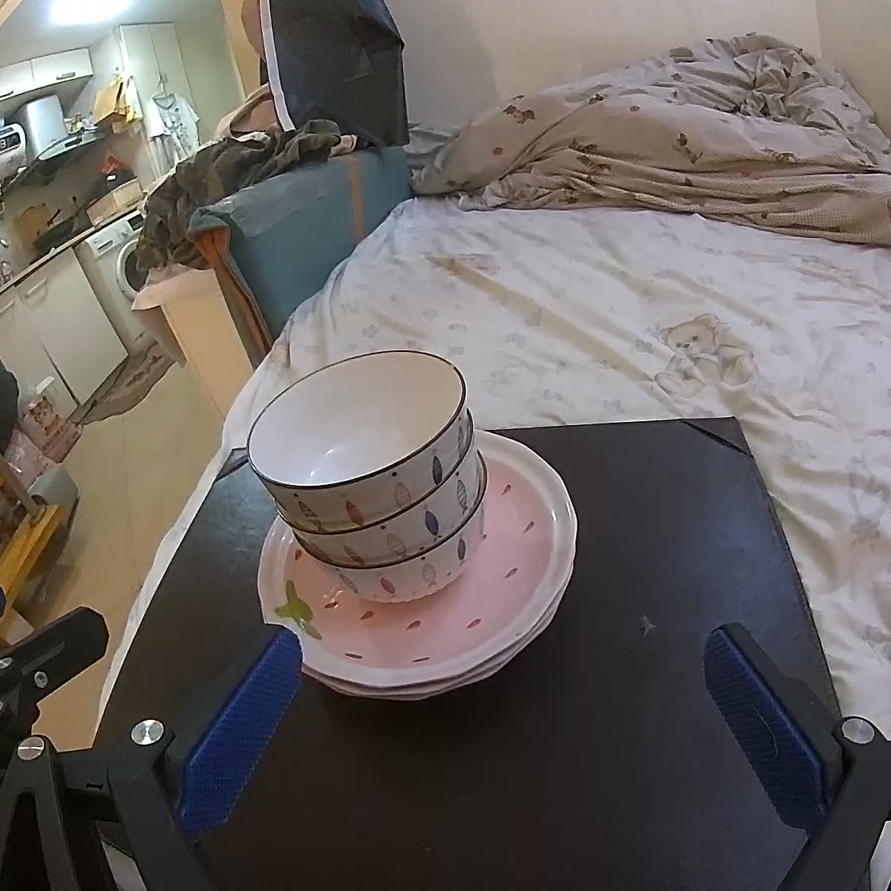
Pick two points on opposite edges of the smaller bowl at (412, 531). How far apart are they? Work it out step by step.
True span ≈ 9.1 cm
Opposite edges: (304, 547), (479, 489)
Span in the image = √((479 - 304)² + (547 - 489)²) = 184 px
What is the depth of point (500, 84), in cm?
120.0
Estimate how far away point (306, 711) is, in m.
0.257
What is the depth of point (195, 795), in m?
0.056
